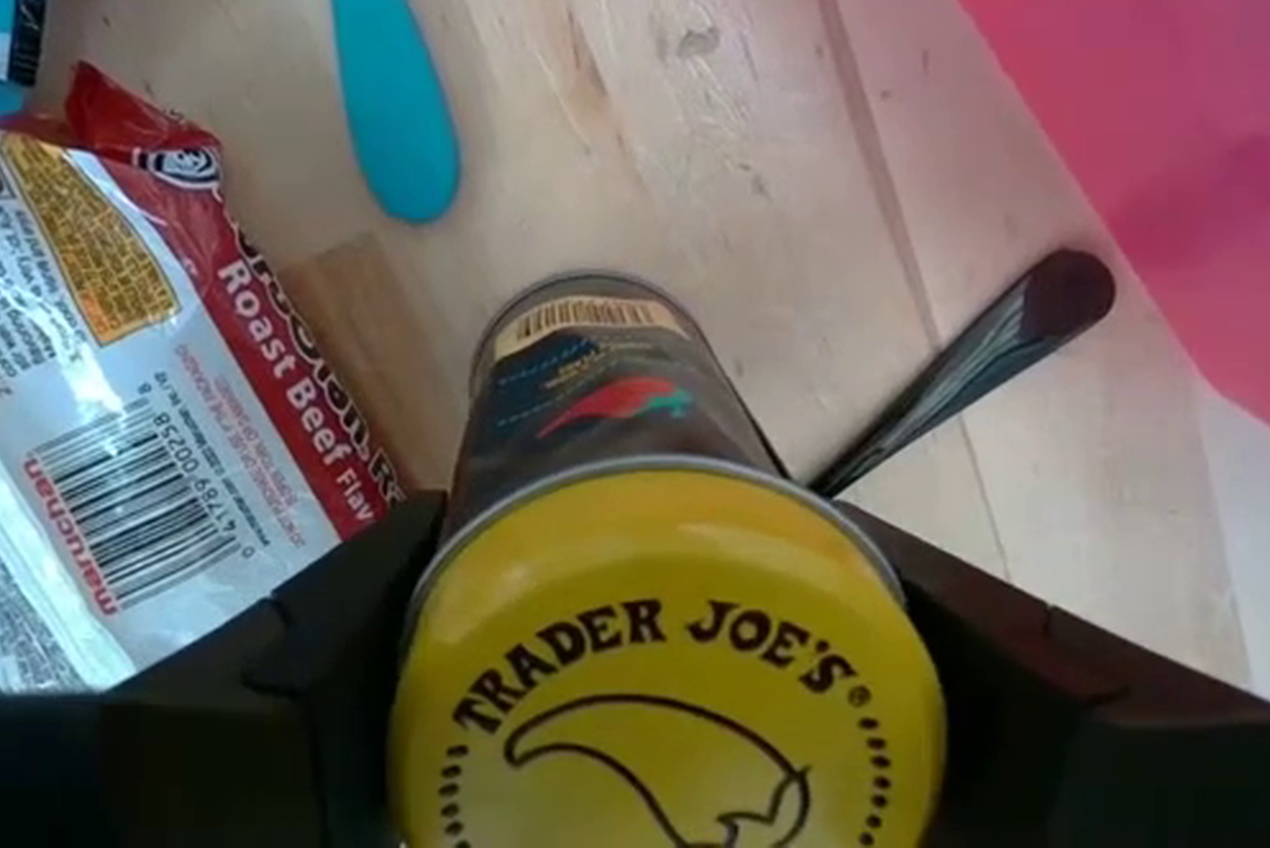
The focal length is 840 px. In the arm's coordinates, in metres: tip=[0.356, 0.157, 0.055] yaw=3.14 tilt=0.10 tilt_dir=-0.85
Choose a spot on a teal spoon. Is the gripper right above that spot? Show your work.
Teal spoon: pixel (403, 129)
Going straight down, the gripper lands at: (635, 534)
Gap right in the image ~ -0.042 m
Gap up in the image ~ 0.051 m
Image right, in the arm's axes = (cos(yaw), sin(yaw)) = (cos(3.14), sin(3.14)) = (-1.000, 0.002)
Image up, in the arm's axes = (-sin(yaw), cos(yaw)) = (-0.002, -1.000)
Move = gap right * image right + gap up * image up = -0.042 * (-1.000, 0.002) + 0.051 * (-0.002, -1.000) = (0.042, -0.051) m
Target = tip + move = (0.356, 0.157) + (0.042, -0.051) = (0.398, 0.106) m
Length of the move = sqrt(0.042**2 + (-0.051)**2) = 0.066 m
Lined up (within 0.02 m)? 0.066 >= 0.02, so no
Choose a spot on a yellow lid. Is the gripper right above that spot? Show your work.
Yellow lid: pixel (669, 690)
Going straight down, the gripper lands at: (635, 534)
Gap right in the image ~ 0.002 m
Gap up in the image ~ 0.006 m (as if seen from straight overhead; perspective puts the point's pixel below the landing spot)
Image right, in the arm's axes = (cos(yaw), sin(yaw)) = (cos(3.14), sin(3.14)) = (-1.000, 0.002)
Image up, in the arm's axes = (-sin(yaw), cos(yaw)) = (-0.002, -1.000)
Move = gap right * image right + gap up * image up = 0.002 * (-1.000, 0.002) + 0.006 * (-0.002, -1.000) = (-0.002, -0.006) m
Target = tip + move = (0.356, 0.157) + (-0.002, -0.006) = (0.354, 0.151) m
Length of the move = sqrt((-0.002)**2 + (-0.006)**2) = 0.006 m
Lined up (within 0.02 m)? 0.006 < 0.02, so yes
